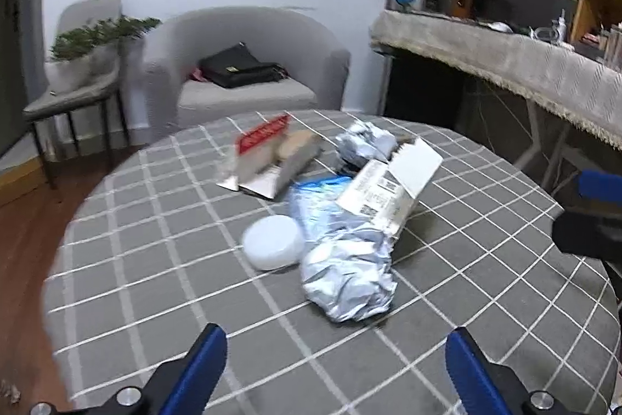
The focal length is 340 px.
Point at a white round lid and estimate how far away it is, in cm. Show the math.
Position in the image: (273, 242)
Endpoints: (243, 254), (302, 233)
Span in the image = sqrt((302 - 243)^2 + (254 - 233)^2) = 63 px
Real span ≈ 3.9 cm
Depth = focal length * real span / span in the image = 340 * 3.9 / 63 = 21.0 cm
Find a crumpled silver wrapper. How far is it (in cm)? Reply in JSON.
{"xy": [348, 280], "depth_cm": 16.9}
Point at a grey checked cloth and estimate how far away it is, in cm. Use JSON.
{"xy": [205, 228], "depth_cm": 23.3}
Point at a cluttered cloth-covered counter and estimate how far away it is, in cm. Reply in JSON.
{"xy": [556, 68], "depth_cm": 67.3}
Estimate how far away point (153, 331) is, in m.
0.160
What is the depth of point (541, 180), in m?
1.088
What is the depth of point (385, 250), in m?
0.193
